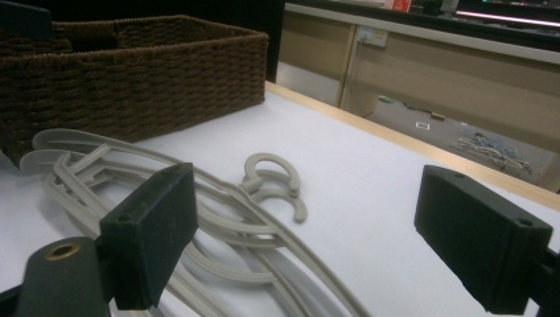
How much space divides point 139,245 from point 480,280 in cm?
8.6

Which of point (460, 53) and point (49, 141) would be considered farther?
point (460, 53)

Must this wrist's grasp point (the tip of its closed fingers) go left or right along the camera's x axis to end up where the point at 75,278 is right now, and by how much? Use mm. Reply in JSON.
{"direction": "left", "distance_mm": 46}

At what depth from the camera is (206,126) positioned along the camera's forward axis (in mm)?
452

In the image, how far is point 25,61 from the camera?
0.278 m

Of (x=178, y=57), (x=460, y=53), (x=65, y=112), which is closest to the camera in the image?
(x=65, y=112)

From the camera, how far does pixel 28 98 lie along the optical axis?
0.290 meters

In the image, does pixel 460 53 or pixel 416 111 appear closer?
pixel 460 53

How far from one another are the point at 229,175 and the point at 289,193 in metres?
0.079

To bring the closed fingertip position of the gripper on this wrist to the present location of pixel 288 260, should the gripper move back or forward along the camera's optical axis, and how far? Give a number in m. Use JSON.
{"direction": "forward", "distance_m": 0.139}

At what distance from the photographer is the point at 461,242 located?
3.23 inches

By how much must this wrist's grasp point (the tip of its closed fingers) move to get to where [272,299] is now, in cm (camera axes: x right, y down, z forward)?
(-1.4, 10.1, 10.7)

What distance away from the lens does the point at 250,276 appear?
0.733 ft

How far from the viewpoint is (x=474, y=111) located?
55.32 inches

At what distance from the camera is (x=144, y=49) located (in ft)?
1.160

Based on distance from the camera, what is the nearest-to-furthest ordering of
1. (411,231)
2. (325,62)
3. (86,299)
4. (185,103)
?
1. (86,299)
2. (411,231)
3. (185,103)
4. (325,62)

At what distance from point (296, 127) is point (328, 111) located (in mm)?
141

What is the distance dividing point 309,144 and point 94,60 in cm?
29.0

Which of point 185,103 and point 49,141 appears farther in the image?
point 185,103

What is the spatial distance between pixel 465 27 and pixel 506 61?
44.3 cm

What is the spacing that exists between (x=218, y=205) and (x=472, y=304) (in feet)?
0.790

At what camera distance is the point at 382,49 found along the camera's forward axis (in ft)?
5.164

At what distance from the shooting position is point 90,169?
0.970 feet

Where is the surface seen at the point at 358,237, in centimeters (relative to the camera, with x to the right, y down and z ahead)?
(7.8, 7.7, 28.2)

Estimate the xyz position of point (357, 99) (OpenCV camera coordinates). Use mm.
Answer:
(530, -401, 1956)

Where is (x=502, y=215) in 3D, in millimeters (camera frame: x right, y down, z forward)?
(54, 14, 69)

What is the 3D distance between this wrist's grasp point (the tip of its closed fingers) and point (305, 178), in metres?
0.246
